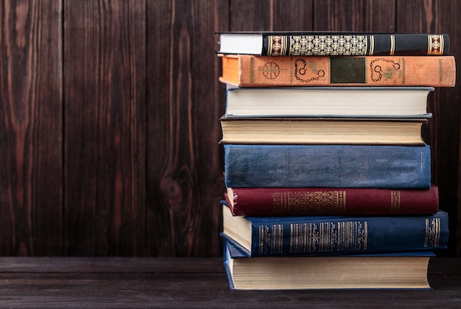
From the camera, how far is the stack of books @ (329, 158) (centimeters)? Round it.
I'd estimate 95 centimeters.
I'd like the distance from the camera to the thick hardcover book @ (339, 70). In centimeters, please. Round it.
The thick hardcover book @ (339, 70) sits about 94 centimeters away.
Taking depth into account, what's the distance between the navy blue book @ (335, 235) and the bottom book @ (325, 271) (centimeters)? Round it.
Approximately 4 centimeters.
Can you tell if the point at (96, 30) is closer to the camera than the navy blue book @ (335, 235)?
no
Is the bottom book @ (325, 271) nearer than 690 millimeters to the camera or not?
no
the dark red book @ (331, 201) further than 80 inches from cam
no
